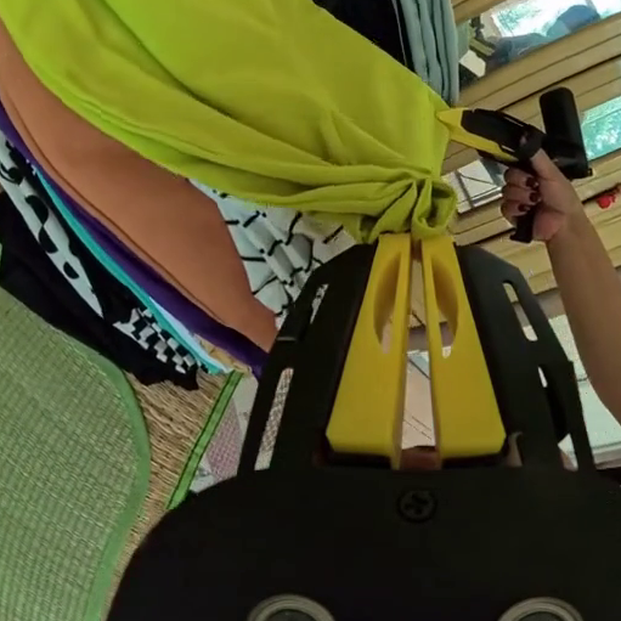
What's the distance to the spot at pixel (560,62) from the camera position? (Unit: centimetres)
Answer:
67.3 cm
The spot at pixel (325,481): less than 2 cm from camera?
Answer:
No
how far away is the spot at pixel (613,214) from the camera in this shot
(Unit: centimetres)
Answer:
90.4 cm
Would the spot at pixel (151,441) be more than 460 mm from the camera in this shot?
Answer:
No
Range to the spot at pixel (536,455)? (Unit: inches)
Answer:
2.2 in
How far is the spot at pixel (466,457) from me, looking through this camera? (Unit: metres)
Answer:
0.062 m
